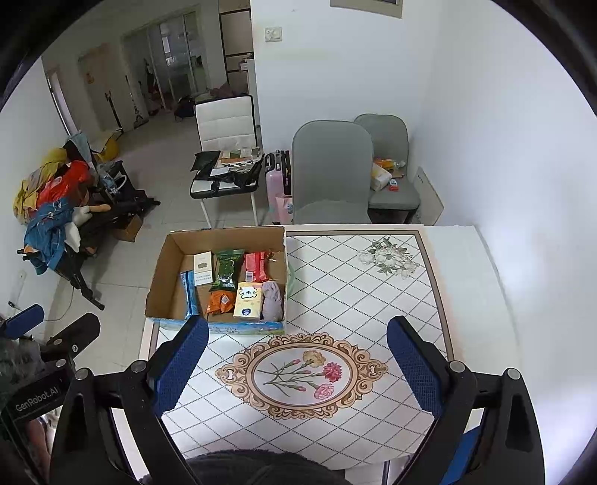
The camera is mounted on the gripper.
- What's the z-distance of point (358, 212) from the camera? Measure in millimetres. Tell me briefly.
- 1145 mm.
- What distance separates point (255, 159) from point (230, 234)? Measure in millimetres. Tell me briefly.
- About 933 mm.
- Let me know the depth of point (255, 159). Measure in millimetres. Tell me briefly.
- Depth: 1347 mm.
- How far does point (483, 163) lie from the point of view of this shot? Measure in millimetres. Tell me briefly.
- Roughly 647 mm.
